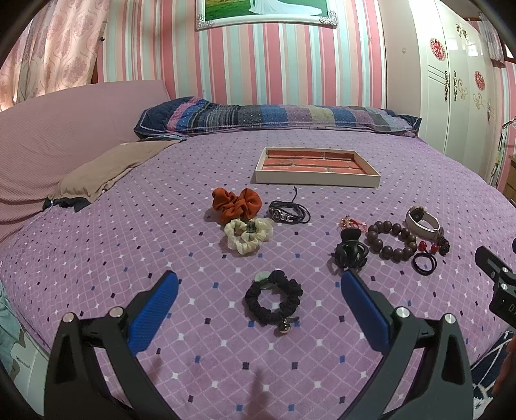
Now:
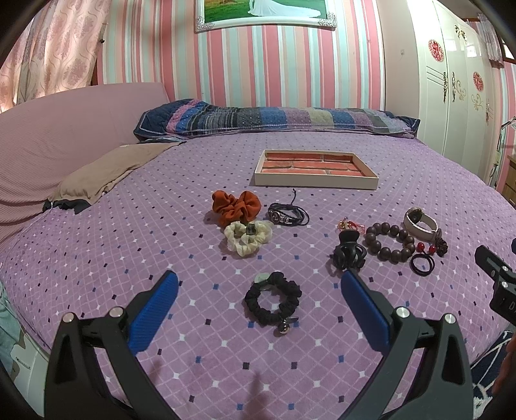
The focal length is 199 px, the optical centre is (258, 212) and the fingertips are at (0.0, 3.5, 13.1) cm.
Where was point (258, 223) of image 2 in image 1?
[259, 221]
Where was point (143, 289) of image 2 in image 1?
[142, 288]
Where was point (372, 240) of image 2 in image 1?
[374, 238]
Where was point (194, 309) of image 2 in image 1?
[193, 308]
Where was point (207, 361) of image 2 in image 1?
[206, 361]
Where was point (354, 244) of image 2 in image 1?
[356, 242]
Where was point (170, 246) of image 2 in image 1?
[169, 244]
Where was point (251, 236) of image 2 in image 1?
[251, 234]
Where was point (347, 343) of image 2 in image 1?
[349, 343]
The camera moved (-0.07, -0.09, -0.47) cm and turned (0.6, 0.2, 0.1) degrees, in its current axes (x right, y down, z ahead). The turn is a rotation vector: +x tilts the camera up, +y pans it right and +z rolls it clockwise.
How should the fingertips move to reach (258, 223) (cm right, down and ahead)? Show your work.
In image 1: (259, 221)
Lens distortion: small
Corrected for the turn = (259, 221) rotated by (-0.6, -0.2, -0.1) degrees = (258, 223)
Disparity in x = 258 − 258 = 0 px, too small to triangulate
Depth by eye ≈ 31.3 cm
Right of the camera = (x − centre x) × depth / focal length = (258 − 258) × 31.3 / 199 = 0.0 cm
Down from the camera = (y − centre y) × depth / focal length = (223 − 212) × 31.3 / 199 = 1.7 cm
From the fingertips = (right, down, depth) − fingertips = (0.0, 1.7, 31.3) − (0.0, 3.5, 13.1) = (0.0, -1.8, 18.2) cm
Between the fingers? no
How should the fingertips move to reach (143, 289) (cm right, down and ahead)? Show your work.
In image 1: (142, 288)
Lens distortion: too large to triangulate
Depth by eye ≈ 23.5 cm
Right of the camera ≈ -16.5 cm
Down from the camera ≈ 11.1 cm
From the fingertips = (right, down, depth) − fingertips = (-16.5, 11.1, 23.5) − (0.0, 3.5, 13.1) = (-16.5, 7.6, 10.4) cm
Between the fingers? no
